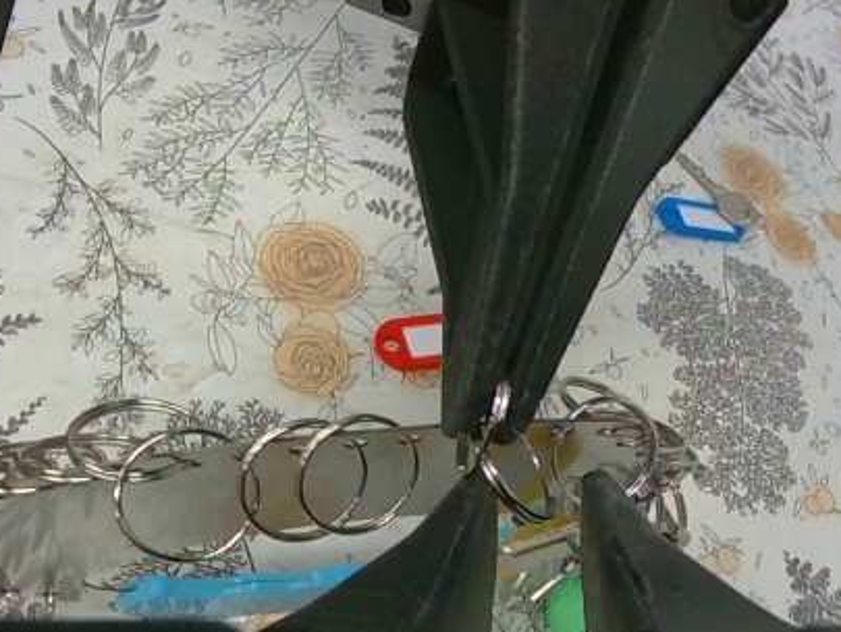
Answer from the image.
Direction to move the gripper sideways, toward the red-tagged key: left.
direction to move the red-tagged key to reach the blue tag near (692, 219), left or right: right
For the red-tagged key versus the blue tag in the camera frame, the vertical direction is down.
